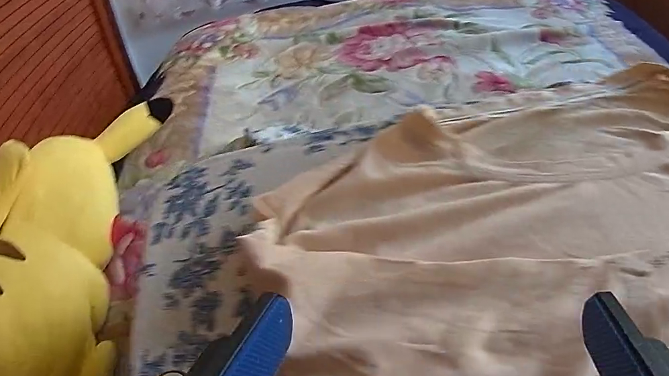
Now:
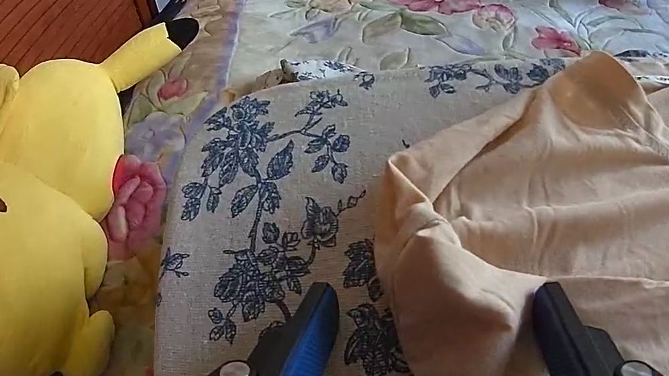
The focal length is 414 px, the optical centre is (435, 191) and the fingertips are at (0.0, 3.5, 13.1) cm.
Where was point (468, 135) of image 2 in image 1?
[311, 179]
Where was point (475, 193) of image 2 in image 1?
[316, 215]
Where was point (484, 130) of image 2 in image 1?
[322, 175]
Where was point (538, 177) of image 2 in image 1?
[360, 201]
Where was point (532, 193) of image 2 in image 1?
[356, 212]
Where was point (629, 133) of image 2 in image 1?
[438, 162]
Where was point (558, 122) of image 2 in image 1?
[376, 163]
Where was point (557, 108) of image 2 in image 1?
[378, 153]
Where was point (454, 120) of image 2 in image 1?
[307, 170]
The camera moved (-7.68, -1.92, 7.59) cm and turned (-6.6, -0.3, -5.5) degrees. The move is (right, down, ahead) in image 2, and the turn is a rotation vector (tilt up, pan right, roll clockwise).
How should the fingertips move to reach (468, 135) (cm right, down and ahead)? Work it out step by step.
Match in image 1: (311, 179)
Lens distortion: small
With the camera's turn undone = (311, 179) rotated by (6.6, 0.3, 5.5) degrees = (316, 119)
Disparity in x = 316 - 468 = -152 px
Pixels from centre = 316 - 435 = -119 px
Depth = (focal length · move right - pixels from centre · move ahead) / disparity = (414 · (-7.68) - (-119) · 7.59) / (-152) = (-3179.52 - (-903.21)) / (-152) = -2276.31 / (-152) = 15.0 cm
Right of the camera = (x - centre x) · depth / focal length = (468 - 435) · 15.0 / 414 = 1.2 cm
Down from the camera = (y - centre y) · depth / focal length = (135 - 191) · 15.0 / 414 = -2.0 cm
From the fingertips = (right, down, depth) - fingertips = (1.2, -2.0, 15.0) - (0.0, 3.5, 13.1) = (1.2, -5.5, 1.9) cm
If I closed now, would that point be between the fingertips? no
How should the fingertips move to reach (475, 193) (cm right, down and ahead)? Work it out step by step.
Match in image 1: (316, 215)
Lens distortion: small
With the camera's turn undone = (316, 215) rotated by (6.6, 0.3, 5.5) degrees = (319, 156)
Disparity in x = 319 - 475 = -156 px
Pixels from centre = 319 - 435 = -116 px
Depth = (focal length · move right - pixels from centre · move ahead) / disparity = (414 · (-7.68) - (-116) · 7.59) / (-156) = (-3179.52 - (-880.44)) / (-156) = -2299.08 / (-156) = 14.7 cm
Right of the camera = (x - centre x) · depth / focal length = (475 - 435) · 14.7 / 414 = 1.4 cm
Down from the camera = (y - centre y) · depth / focal length = (193 - 191) · 14.7 / 414 = 0.1 cm
From the fingertips = (right, down, depth) - fingertips = (1.4, 0.1, 14.7) - (0.0, 3.5, 13.1) = (1.4, -3.4, 1.6) cm
If I closed now, would that point be between the fingertips? no
